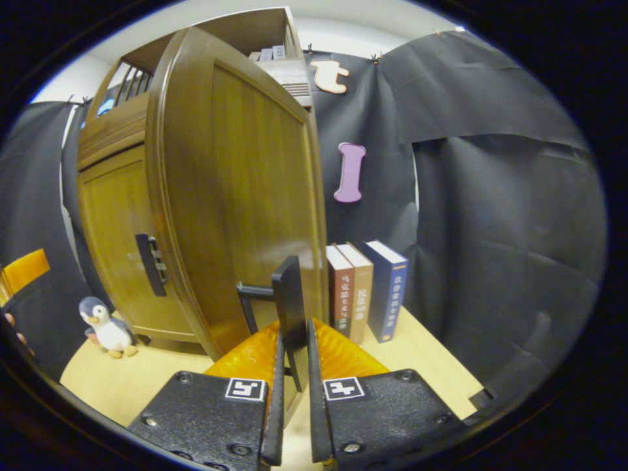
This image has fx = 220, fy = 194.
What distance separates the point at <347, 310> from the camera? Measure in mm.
approximately 461mm
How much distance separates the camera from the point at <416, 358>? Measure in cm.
approximately 40.8cm
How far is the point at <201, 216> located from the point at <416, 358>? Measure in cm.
approximately 58.5cm
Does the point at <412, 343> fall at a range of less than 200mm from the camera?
no
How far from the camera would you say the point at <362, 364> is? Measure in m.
approximately 0.081m
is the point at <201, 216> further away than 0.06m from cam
yes
